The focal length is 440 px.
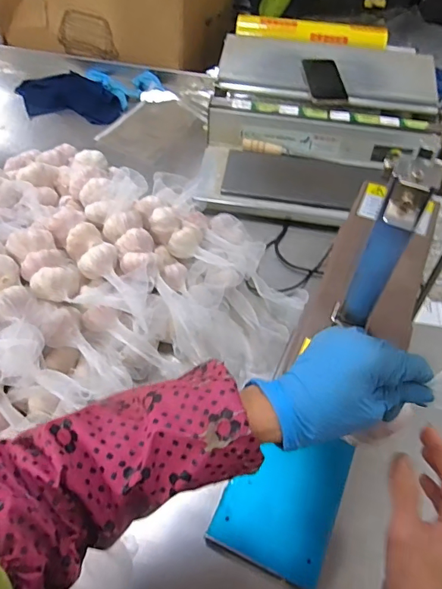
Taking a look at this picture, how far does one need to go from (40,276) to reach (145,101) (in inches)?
27.79

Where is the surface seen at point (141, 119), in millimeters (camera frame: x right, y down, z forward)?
(-199, -438, 1109)

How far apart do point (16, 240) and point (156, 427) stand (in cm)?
45.7

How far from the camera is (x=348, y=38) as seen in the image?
108.2 centimetres

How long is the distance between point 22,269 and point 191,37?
2.711 feet

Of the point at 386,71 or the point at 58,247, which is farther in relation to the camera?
the point at 386,71

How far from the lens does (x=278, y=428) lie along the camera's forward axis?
32.8 cm

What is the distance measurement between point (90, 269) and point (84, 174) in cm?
19.7

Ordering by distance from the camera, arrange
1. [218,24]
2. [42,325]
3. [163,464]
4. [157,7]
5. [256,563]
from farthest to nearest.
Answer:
[218,24], [157,7], [42,325], [256,563], [163,464]

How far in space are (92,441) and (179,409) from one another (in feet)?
0.217

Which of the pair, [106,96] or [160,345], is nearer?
[160,345]

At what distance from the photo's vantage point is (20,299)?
0.622 metres

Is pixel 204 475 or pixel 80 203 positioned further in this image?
pixel 80 203

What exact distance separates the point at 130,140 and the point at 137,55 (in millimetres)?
308

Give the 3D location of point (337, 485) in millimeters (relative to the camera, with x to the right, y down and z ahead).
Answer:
(153, 252, 593)

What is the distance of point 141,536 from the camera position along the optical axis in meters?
1.027

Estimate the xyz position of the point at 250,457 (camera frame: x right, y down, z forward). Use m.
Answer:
(0.022, 0.120, 0.331)

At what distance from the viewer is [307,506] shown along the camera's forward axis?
57.6 centimetres

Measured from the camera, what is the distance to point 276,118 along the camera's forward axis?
923mm

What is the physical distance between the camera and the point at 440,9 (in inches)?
51.87

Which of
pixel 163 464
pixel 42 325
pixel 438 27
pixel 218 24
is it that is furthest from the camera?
pixel 438 27

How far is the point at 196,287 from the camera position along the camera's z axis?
708 mm

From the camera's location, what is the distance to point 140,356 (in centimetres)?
66.4
